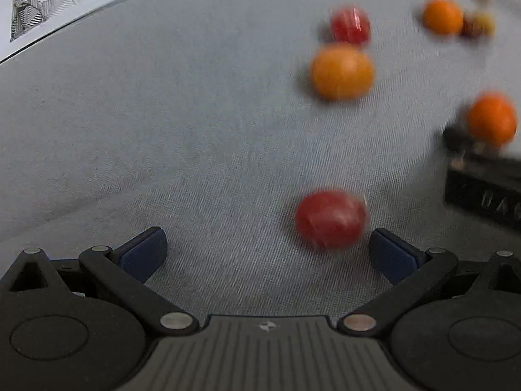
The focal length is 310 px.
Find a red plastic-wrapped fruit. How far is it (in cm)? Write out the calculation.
Position in the image: (329, 218)
Edge pixels: (295, 219), (366, 219)
Size in pixels = 366 − 295 = 71 px
Actual size ≈ 3.2 cm
Distance = focal length × actual size ÷ size in pixels = 310 × 3.2 ÷ 71 = 14.0 cm
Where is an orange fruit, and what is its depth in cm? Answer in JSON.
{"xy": [343, 72], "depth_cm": 17.4}
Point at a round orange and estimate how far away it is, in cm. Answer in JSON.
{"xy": [443, 16], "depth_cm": 21.4}
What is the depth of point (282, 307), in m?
0.132
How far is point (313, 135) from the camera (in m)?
0.177
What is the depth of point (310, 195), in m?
0.144
